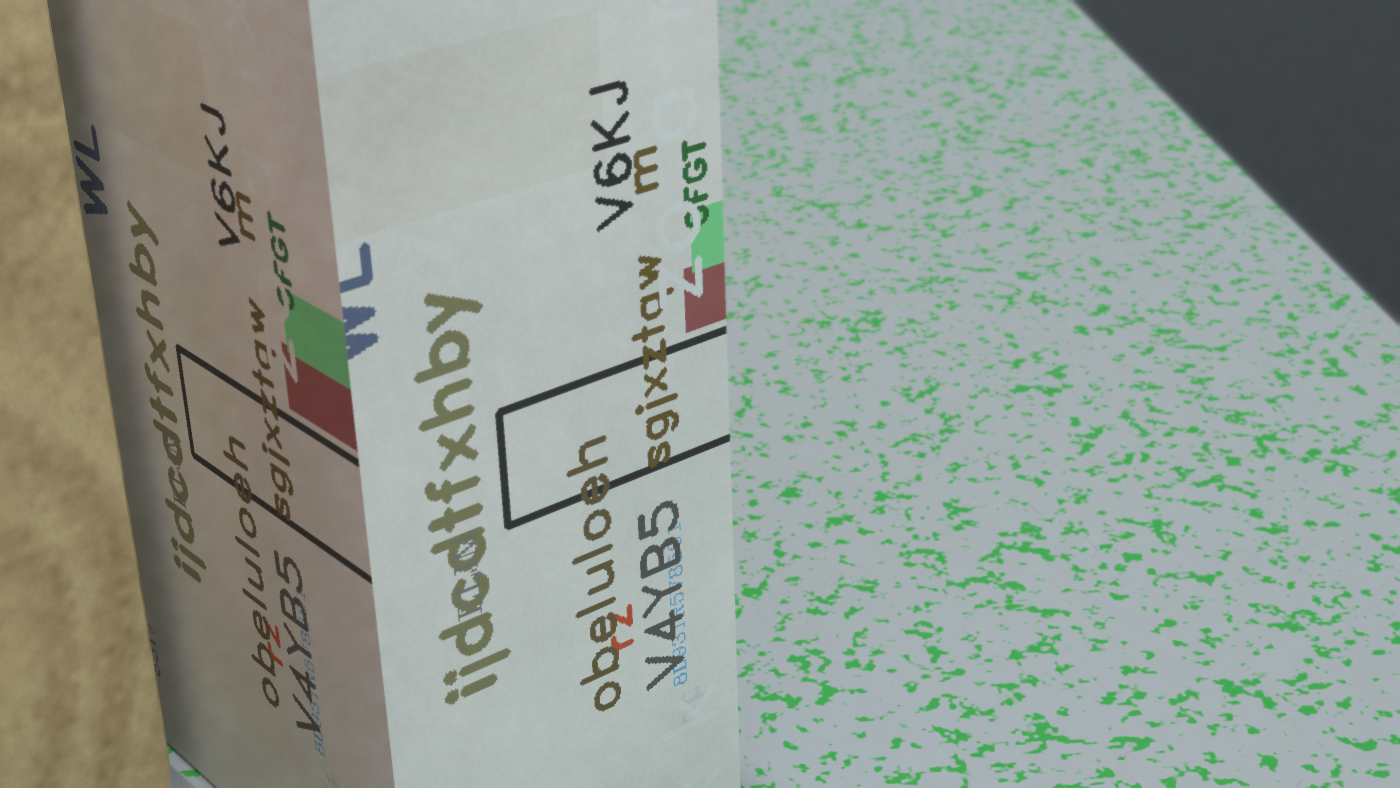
Input: Tell me how far into the scene the surface at 370,386 sits, measured from the camera.
Output: 31.1 centimetres
Input: the surface at 235,752 vs the surface at 636,146, which is further away
Output: the surface at 235,752
Input: Is the surface at 730,144 at a shallower depth than the surface at 1287,584? Write 1 for yes and 0 for no.
Output: 0
Input: Tell me the distance from the camera to the surface at 645,655.
Output: 36.3 centimetres
Input: What depth does the camera see the surface at 54,310 at?
Output: 35.5 centimetres
Input: If I drew a straight line from the surface at 370,386 to the surface at 54,310, how long would it be?
Output: 7.2 centimetres
